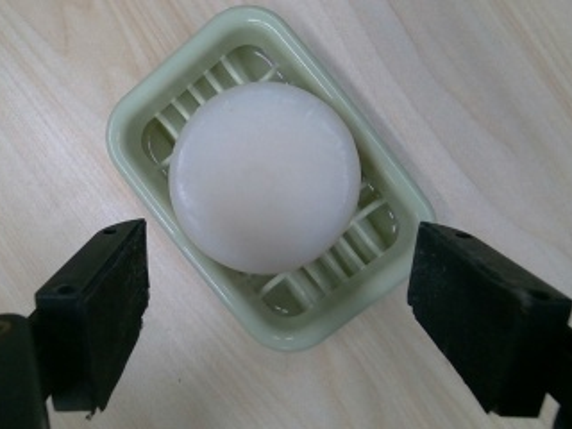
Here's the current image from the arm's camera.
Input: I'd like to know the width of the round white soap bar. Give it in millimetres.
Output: 61 mm
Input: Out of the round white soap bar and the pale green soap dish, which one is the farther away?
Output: The pale green soap dish
